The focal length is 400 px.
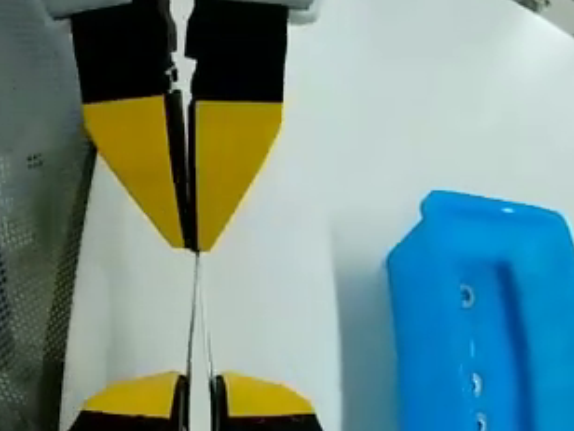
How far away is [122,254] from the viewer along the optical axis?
17.0 cm

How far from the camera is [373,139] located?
26.2 centimetres

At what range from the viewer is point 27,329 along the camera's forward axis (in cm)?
14.7

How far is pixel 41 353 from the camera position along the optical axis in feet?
0.497

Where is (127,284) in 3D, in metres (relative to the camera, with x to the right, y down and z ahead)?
(-0.070, 0.032, 0.164)

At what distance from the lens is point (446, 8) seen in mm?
467

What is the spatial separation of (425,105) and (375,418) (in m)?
0.242

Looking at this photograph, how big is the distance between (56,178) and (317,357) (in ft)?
0.516

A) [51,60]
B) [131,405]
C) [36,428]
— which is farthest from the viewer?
[51,60]

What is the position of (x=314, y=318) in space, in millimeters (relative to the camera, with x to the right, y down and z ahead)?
(14, 49, 184)

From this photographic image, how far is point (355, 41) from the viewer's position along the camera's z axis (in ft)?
1.077

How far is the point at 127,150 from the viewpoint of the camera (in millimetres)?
88

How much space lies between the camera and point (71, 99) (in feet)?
0.612

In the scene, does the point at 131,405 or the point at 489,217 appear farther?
the point at 489,217

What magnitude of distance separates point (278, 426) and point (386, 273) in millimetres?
144

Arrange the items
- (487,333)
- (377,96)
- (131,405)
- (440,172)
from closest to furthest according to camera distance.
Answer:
(131,405), (487,333), (440,172), (377,96)

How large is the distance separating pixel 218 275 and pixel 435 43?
353 millimetres

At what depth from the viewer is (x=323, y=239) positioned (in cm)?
20.8

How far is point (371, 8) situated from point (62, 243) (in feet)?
1.252

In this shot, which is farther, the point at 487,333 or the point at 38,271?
the point at 487,333

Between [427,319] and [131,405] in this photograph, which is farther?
[427,319]

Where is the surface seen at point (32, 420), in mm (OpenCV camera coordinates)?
(-109, 99, 135)

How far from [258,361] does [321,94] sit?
7.36 inches
